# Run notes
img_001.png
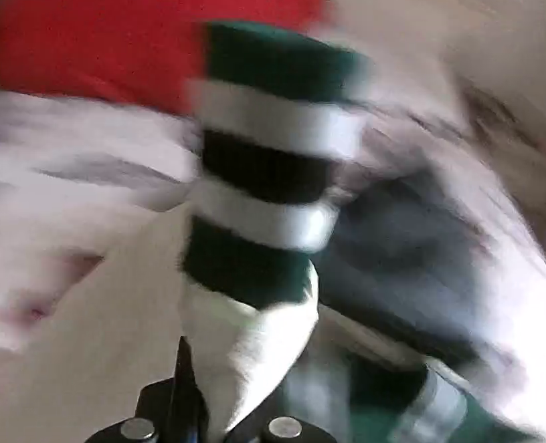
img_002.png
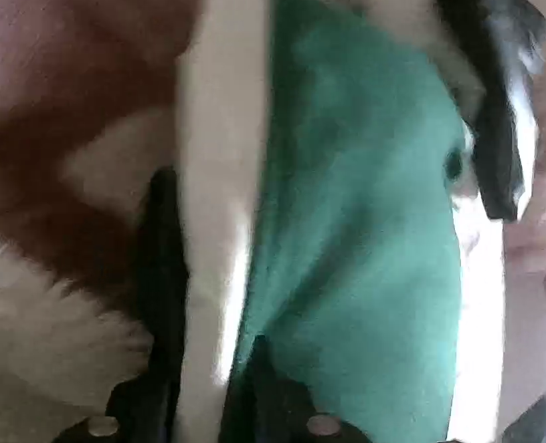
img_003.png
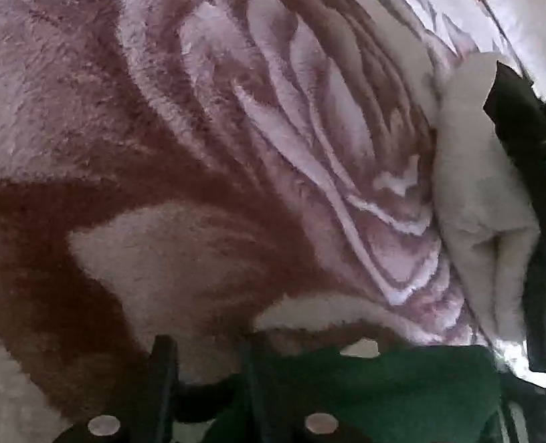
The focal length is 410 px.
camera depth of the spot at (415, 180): 0.342m.
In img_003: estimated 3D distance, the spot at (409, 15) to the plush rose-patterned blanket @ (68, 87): 0.465m.
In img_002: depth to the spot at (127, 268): 0.169m.
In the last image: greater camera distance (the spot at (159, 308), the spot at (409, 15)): The spot at (409, 15).
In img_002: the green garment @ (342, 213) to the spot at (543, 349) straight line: 1.631m.
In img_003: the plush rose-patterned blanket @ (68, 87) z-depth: 0.148m.
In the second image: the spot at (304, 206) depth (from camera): 0.127m.
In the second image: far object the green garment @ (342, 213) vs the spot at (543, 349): The spot at (543, 349).
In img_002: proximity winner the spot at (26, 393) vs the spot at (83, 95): The spot at (26, 393).
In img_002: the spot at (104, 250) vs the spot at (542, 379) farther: The spot at (542, 379).
